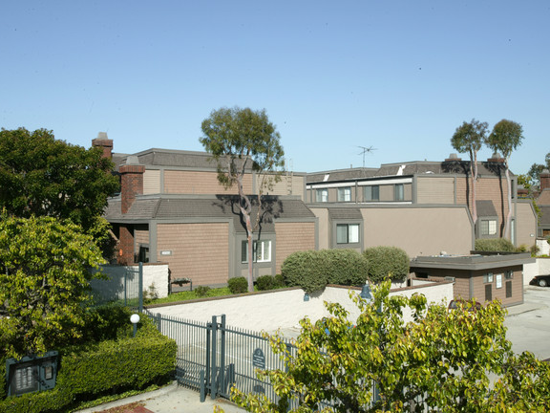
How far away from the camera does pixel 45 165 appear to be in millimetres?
22273

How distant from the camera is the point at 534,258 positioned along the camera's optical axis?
37.5m

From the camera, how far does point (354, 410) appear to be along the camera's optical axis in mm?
7801

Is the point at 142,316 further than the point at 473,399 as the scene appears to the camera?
Yes

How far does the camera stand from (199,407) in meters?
15.1

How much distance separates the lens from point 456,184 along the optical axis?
4830 centimetres

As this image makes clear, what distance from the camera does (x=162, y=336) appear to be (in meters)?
16.9

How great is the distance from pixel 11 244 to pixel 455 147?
43.9 metres

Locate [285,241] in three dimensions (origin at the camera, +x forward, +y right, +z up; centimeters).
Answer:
(3318, 71, -224)

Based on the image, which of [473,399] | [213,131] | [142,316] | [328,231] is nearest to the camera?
[473,399]

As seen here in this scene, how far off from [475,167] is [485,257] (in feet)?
60.4

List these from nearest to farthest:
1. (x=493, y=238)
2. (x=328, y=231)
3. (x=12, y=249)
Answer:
(x=12, y=249)
(x=328, y=231)
(x=493, y=238)

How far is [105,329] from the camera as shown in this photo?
58.4ft

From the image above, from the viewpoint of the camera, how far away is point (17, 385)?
44.7 feet

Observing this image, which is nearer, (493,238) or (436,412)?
(436,412)

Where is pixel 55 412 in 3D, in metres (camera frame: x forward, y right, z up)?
(14.35, -6.05, -5.69)

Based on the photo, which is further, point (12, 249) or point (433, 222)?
point (433, 222)

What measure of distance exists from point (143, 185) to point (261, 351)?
23971mm

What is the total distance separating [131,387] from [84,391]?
66.2 inches

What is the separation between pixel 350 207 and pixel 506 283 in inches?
455

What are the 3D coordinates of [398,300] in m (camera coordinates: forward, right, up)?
(7.73, 1.85, -1.41)

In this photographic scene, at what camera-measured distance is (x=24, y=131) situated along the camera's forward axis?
75.4 feet

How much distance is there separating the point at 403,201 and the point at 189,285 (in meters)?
26.8
